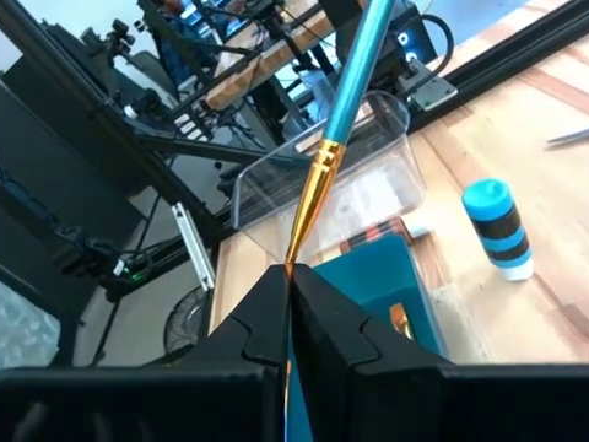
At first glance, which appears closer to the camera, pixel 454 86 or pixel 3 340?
pixel 454 86

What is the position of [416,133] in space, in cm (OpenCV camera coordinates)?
(17.9, -13.1, 61.1)

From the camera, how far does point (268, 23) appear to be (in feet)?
5.083

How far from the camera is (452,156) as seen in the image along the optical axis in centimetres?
53.1

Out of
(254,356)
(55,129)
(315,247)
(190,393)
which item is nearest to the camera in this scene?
(190,393)

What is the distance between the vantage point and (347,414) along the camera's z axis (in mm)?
64

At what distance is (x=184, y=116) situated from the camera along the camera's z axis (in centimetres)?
173.9

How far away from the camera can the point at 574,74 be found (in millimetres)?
510

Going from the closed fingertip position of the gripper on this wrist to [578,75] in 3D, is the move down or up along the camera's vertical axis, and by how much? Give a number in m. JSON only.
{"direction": "up", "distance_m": 0.191}

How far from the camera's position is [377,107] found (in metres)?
0.583

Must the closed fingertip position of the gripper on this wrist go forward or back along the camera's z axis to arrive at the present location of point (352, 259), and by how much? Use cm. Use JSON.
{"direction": "forward", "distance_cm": 30.0}

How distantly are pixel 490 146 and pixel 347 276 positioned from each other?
9.73 inches

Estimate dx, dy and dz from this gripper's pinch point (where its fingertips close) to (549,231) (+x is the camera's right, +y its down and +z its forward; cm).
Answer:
(22.9, -0.8, 27.3)

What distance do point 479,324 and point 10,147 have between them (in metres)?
3.204

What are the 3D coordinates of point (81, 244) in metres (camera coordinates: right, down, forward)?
(-0.394, 0.044, 0.706)

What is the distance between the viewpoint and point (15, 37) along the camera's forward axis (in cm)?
49.2

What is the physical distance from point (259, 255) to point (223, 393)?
1.917ft

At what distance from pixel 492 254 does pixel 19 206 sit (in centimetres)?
68.5

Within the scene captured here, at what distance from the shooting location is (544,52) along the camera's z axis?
564 millimetres

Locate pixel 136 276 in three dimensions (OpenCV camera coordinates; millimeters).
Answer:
(-312, 110, 765)

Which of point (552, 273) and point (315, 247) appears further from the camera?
point (315, 247)

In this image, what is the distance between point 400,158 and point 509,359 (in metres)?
0.226

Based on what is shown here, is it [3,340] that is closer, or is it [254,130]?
[254,130]

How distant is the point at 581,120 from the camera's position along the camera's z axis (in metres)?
0.454

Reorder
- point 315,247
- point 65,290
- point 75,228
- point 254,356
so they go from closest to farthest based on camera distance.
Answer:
point 254,356, point 315,247, point 75,228, point 65,290

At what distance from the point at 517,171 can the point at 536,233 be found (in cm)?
9.4

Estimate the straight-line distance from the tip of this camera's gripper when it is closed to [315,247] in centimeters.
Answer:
44.1
